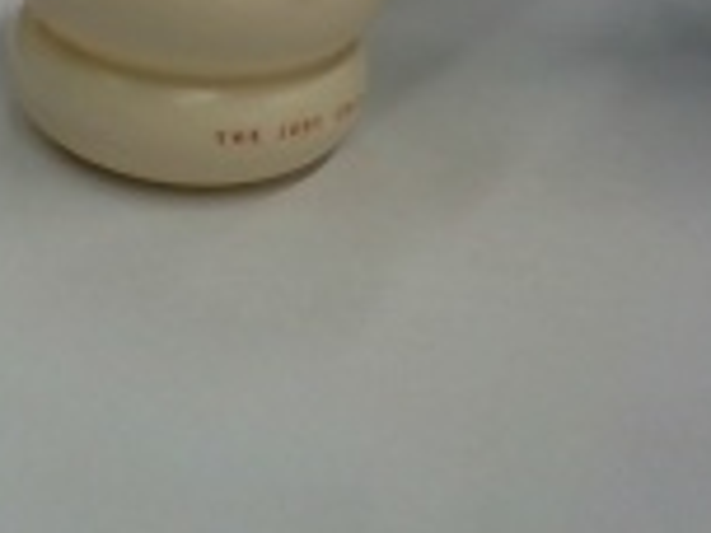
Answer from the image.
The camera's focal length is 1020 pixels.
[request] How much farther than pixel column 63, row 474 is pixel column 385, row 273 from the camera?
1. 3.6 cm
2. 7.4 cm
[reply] 2
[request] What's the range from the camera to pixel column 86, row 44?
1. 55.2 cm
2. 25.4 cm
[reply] 2
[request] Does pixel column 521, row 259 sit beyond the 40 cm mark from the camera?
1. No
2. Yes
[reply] 1
